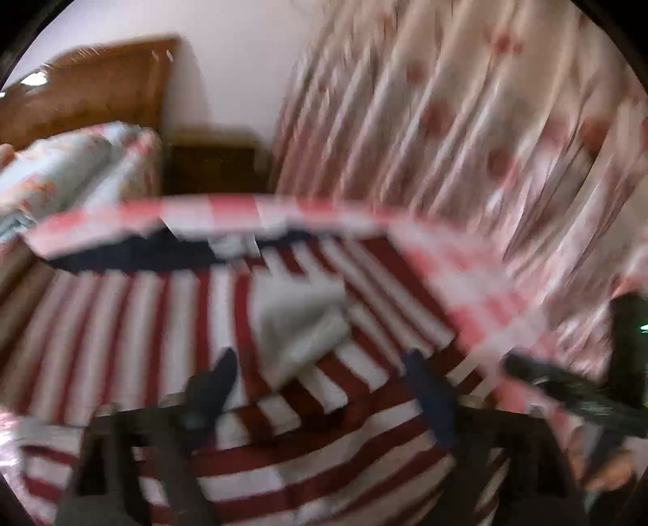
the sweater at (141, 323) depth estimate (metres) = 0.14
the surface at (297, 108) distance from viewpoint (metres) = 1.06
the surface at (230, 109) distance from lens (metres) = 1.16
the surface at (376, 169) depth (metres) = 0.72
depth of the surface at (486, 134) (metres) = 0.39
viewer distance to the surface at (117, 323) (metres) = 0.13
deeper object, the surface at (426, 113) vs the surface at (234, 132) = surface at (234, 132)
